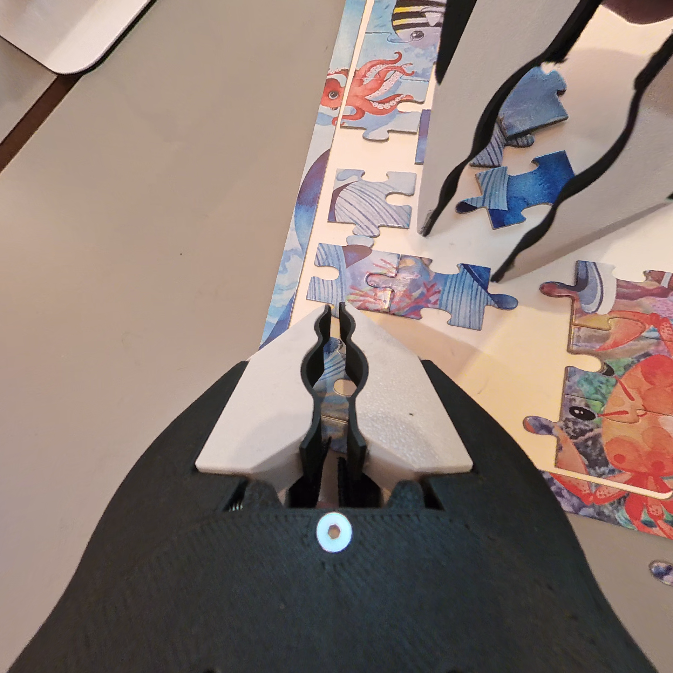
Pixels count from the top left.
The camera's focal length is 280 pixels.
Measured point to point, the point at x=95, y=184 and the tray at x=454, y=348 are 253 mm apart.
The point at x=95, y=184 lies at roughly 191 mm from the camera.
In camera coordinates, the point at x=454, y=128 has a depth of 103 mm.
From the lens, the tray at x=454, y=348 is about 145 mm away.
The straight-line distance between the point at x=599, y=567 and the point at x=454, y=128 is 191 mm.
